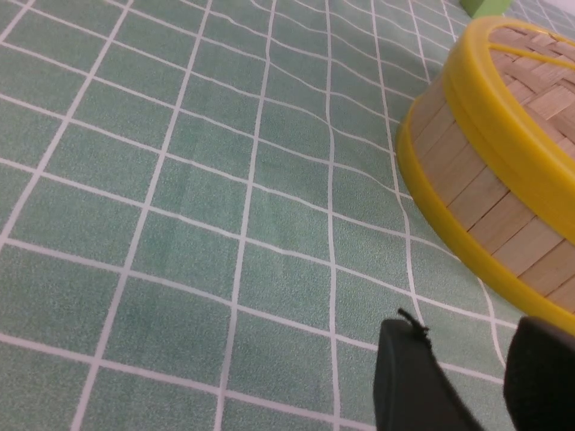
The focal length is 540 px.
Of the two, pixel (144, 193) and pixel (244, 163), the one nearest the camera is pixel (144, 193).
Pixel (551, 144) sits 0.278 metres from the camera.
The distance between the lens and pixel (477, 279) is 0.310 metres.
